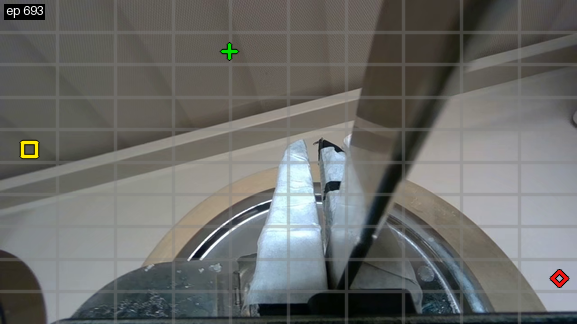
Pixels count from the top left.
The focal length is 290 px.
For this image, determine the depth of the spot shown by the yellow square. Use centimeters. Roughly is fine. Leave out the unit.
28
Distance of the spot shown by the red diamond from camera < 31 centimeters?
Yes
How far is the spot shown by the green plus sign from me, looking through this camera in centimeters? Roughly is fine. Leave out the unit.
26
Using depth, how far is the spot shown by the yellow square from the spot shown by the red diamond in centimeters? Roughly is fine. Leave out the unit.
46
